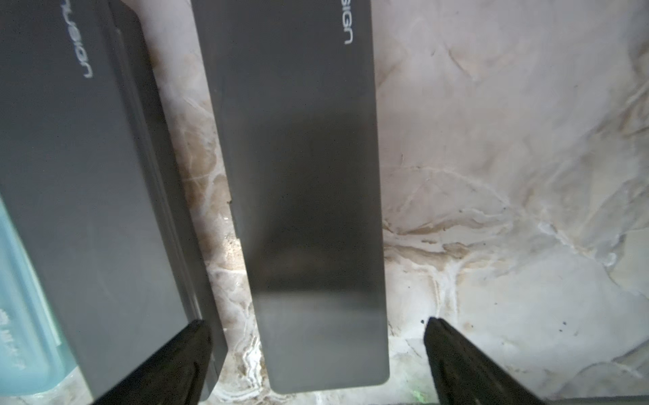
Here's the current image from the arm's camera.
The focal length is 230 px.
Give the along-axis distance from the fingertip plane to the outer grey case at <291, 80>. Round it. 4 centimetres.
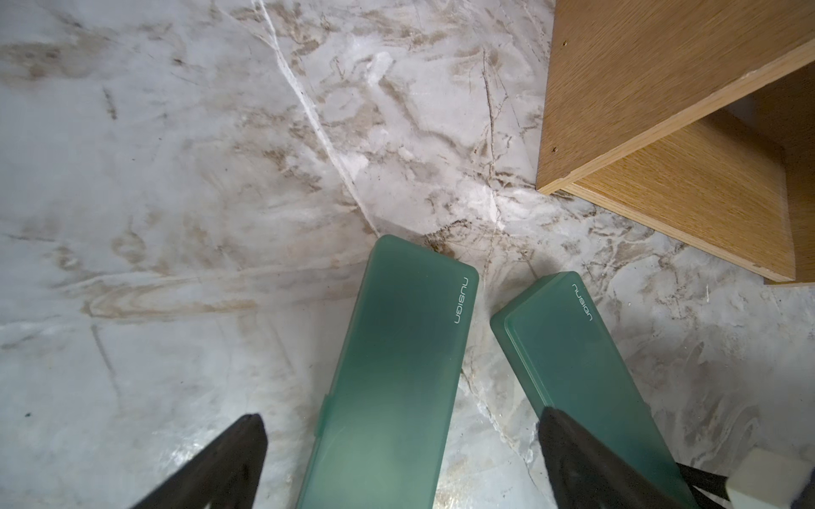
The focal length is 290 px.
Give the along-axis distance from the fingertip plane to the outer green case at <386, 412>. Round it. 4 centimetres.
